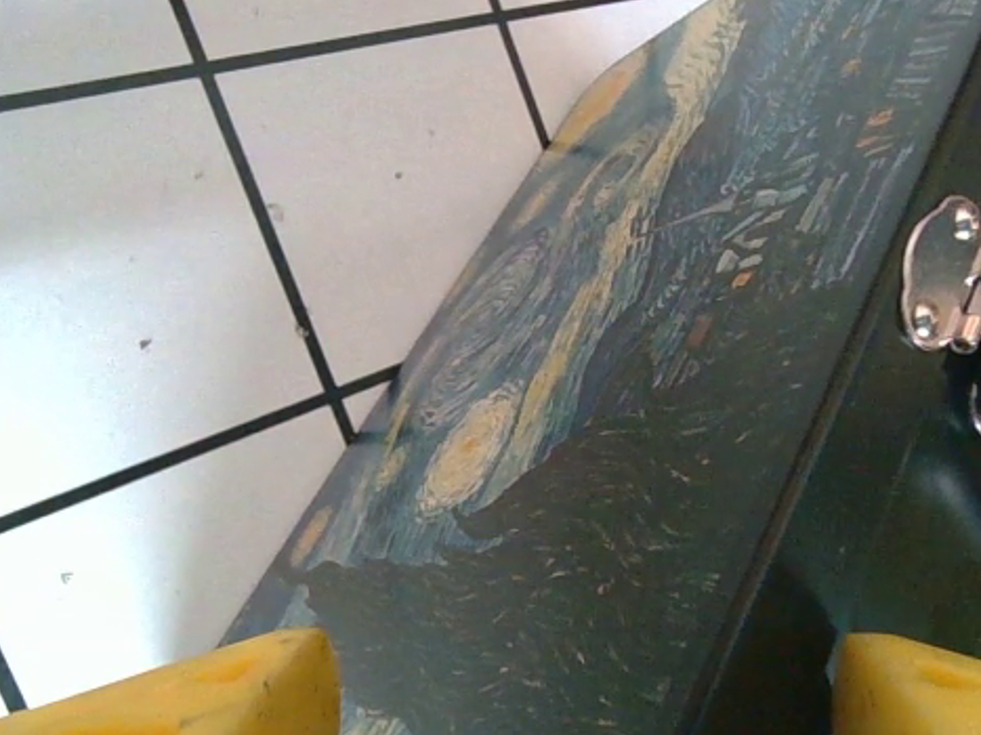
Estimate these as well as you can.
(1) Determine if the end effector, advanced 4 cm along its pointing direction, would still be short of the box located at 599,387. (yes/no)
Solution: Yes
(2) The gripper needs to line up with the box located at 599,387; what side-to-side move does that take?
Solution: 0.3 cm right
